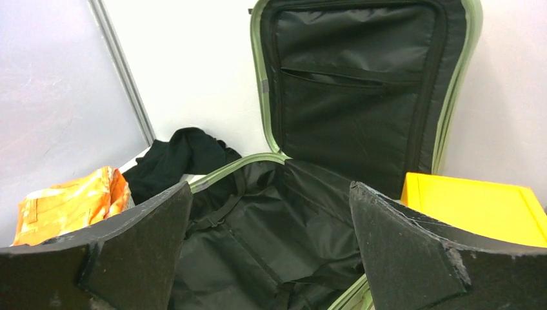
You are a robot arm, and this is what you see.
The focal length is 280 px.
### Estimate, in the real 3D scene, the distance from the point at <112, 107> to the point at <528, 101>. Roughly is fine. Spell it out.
One thousand ninety-four millimetres

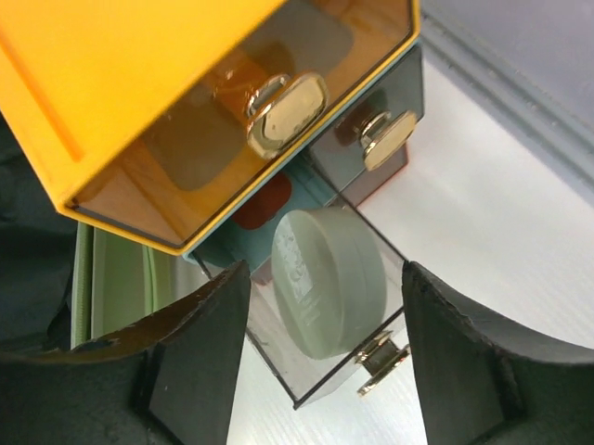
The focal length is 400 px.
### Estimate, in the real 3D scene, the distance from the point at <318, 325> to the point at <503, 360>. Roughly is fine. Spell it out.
One hundred thirty-nine millimetres

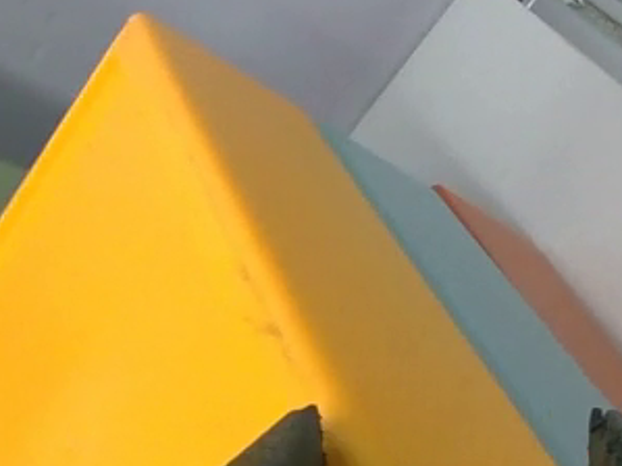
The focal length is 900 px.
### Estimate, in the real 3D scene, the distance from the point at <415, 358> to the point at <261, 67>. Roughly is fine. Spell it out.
Four hundred eight millimetres

